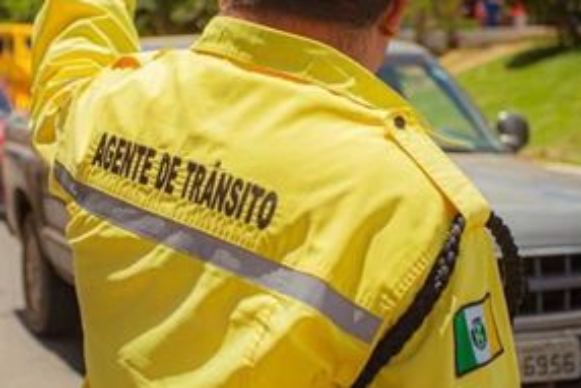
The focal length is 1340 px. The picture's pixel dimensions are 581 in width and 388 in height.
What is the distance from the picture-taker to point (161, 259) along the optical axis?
65.3 inches

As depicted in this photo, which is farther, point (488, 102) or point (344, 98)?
point (488, 102)

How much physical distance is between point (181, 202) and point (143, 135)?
0.44ft

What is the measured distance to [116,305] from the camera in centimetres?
173

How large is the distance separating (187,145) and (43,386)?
5.72 m

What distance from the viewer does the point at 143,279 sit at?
1679 mm

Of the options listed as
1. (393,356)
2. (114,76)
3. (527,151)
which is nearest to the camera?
(393,356)

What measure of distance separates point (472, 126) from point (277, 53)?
5.52 meters

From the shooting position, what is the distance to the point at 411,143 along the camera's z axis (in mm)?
1575

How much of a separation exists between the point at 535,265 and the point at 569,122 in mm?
13901

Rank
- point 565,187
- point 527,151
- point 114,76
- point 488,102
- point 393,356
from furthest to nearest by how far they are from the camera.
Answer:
point 488,102 → point 527,151 → point 565,187 → point 114,76 → point 393,356

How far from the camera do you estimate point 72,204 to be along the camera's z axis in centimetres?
187

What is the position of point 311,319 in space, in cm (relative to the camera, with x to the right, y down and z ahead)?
(2, 14, 150)

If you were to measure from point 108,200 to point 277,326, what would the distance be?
36cm

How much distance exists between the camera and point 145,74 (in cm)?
180

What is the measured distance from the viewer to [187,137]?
1.67m

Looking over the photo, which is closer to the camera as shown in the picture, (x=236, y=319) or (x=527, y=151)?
(x=236, y=319)

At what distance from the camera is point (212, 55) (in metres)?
1.73

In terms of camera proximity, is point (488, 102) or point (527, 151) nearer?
point (527, 151)

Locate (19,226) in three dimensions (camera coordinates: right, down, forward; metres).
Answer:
(-1.79, 0.21, 8.81)

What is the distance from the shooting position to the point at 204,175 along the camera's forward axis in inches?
63.9

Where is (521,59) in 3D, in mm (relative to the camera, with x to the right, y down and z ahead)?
(4238, -2468, 24890)

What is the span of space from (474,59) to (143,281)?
1055 inches
